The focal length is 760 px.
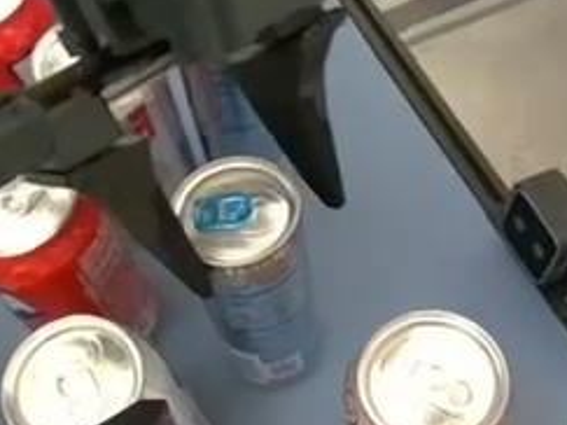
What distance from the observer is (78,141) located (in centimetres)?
24.8

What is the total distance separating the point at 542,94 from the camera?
155.8 centimetres

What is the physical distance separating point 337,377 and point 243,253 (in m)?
0.13

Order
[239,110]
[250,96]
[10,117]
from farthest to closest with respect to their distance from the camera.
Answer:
[239,110]
[250,96]
[10,117]

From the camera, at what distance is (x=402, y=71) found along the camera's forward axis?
523mm

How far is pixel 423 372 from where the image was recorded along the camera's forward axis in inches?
10.72

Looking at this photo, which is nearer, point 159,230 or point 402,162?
point 159,230

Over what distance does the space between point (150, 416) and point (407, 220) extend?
1.204ft

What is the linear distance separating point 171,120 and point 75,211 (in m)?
0.09

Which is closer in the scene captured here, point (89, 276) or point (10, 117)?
point (10, 117)

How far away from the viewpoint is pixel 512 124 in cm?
151.7

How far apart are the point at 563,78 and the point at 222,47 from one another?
4.936 ft

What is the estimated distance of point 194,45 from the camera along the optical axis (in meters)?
0.22

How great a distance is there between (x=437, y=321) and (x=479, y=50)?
1.46 m

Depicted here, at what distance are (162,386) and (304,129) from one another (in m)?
0.12

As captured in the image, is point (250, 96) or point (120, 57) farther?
point (250, 96)

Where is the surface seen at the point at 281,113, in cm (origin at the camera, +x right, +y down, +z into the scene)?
(-0.1, -4.0, 31.6)

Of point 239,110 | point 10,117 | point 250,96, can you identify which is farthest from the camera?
point 239,110

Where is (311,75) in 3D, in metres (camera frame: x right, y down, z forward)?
(0.011, -0.052, 0.299)

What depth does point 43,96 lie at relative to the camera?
0.25 m

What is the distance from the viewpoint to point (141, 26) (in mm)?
249

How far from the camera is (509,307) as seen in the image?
1.349 ft

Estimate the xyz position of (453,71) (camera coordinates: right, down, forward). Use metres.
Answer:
(0.357, -0.290, 1.614)
